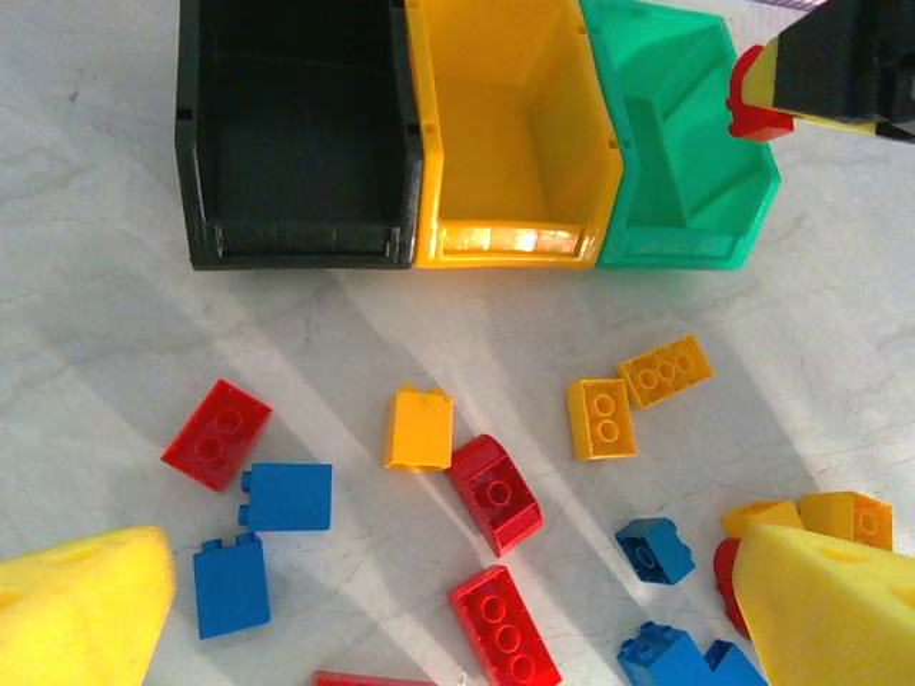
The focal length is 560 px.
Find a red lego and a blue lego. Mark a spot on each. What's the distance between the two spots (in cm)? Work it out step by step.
Red lego: pixel (210, 449), depth ≈ 27.6 cm
Blue lego: pixel (230, 575), depth ≈ 26.6 cm
Difference in the image plane ≈ 6.0 cm
Depth difference = 27.6 - 26.6 = 1.0 cm
Total distance = sqrt(difference in the image plane^2 + depth difference^2) = sqrt(6.0^2 + 1.0^2) = 6.1 cm
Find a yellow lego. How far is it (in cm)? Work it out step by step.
Position in the image: (598, 403)
Edges: (595, 380), (606, 458)
Size in the image = sqrt((606 - 595)^2 + (458 - 380)^2) = 79 px
Real size ≈ 4.8 cm
Depth = focal length * real size / size in the image = 560 * 4.8 / 79 = 34.0 cm
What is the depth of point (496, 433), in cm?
34.2
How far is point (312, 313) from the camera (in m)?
0.334
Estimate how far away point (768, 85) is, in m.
0.290
